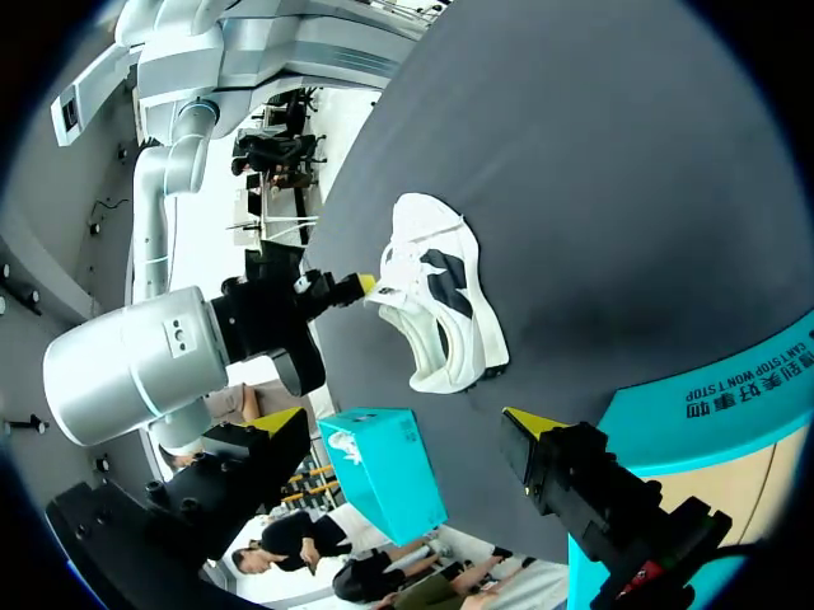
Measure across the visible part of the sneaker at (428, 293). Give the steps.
Actual size ≈ 13.1 cm
Opposite edges: (381, 307), (479, 279)
Size in the image = √((479 − 381)² + (307 − 279)²) = 102 px
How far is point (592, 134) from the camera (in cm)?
17.8
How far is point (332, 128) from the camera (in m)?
2.594
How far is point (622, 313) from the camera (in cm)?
19.7
